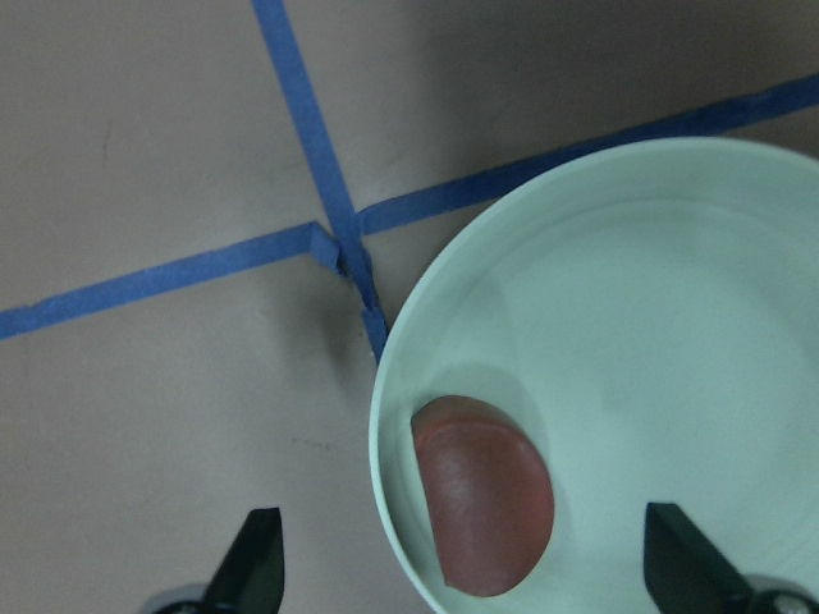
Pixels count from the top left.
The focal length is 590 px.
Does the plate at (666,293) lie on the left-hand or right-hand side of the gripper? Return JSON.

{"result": "right"}

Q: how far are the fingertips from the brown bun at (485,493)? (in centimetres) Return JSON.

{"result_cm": 2}

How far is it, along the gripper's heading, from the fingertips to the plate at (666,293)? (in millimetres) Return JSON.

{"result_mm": 54}

